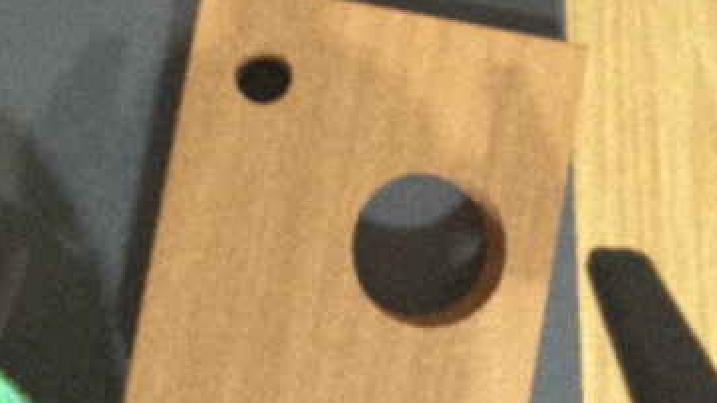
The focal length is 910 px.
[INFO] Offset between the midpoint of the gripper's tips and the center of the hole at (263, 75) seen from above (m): 0.030
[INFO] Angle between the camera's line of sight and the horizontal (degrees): 85
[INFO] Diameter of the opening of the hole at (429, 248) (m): 0.029
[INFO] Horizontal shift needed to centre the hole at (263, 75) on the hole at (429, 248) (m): 0.044
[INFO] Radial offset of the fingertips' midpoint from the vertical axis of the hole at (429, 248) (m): 0.024
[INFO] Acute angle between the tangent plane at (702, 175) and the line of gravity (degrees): 90
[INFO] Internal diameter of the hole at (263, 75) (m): 0.011
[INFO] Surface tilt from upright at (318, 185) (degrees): 90
